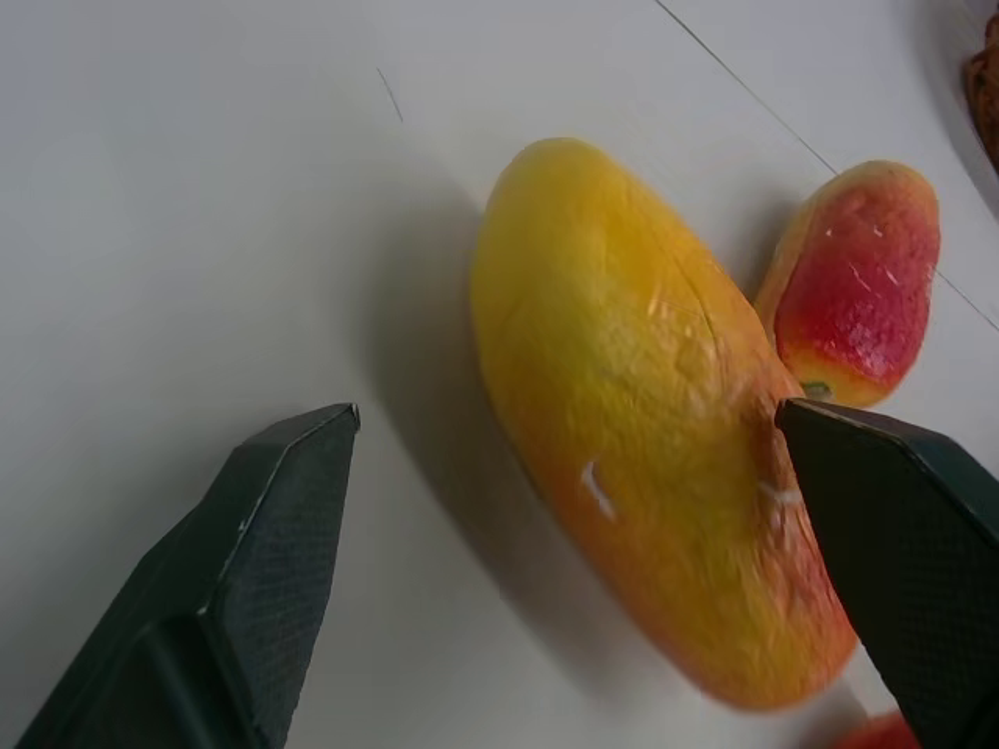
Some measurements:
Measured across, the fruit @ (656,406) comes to 4.5 cm.
